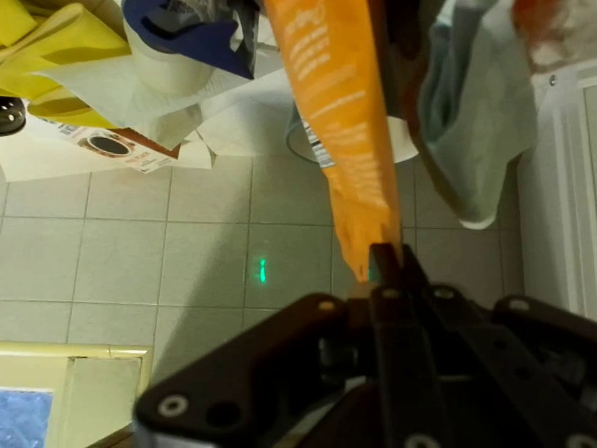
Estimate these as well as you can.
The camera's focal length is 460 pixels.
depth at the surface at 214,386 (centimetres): 9.0
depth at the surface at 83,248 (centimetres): 65.1
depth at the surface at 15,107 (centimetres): 44.7
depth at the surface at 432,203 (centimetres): 59.2
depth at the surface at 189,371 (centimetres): 9.6
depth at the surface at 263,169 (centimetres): 63.8
